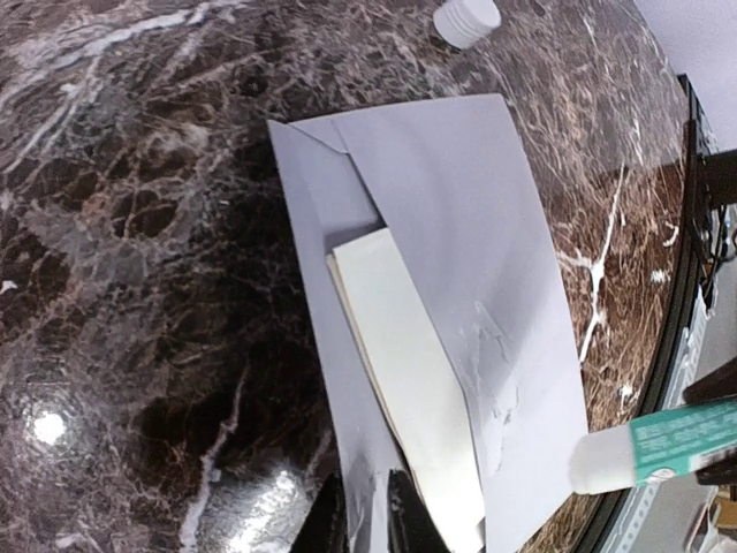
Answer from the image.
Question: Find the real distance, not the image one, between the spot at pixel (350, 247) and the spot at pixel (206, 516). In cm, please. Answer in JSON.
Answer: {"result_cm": 10.0}

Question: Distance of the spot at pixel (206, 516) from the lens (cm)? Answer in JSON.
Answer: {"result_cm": 10.4}

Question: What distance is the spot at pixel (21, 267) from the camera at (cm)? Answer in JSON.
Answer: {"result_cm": 8.4}

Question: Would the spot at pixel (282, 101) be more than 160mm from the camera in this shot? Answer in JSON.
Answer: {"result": false}

